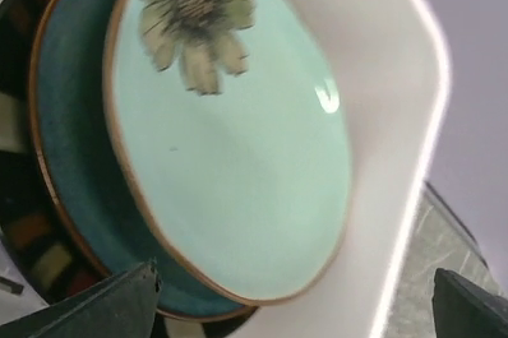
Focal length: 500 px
Query: The distance from the gripper fingertips to the blue plate located at 93,202 is what? Tell me briefly.
Result: Around 13.0 centimetres to the blue plate located at 93,202.
Query: camera to the pale green floral plate located at 224,106 distance pls
Tell me briefly.
Result: 27.6 centimetres.
Query: Should you shift left or right to be lined up with the pale green floral plate located at 224,106? Tell me briefly.
Result: left
Query: How far forward must the end effector still travel before its fingertips come level with the dark plate located at 19,214? Tell me briefly.
Result: 5.4 centimetres more.
Query: Tell me the sideways offset of the dark plate located at 19,214 relative to the end effector. Reply in plain English.
Result: For the dark plate located at 19,214: 12.1 centimetres to the left.
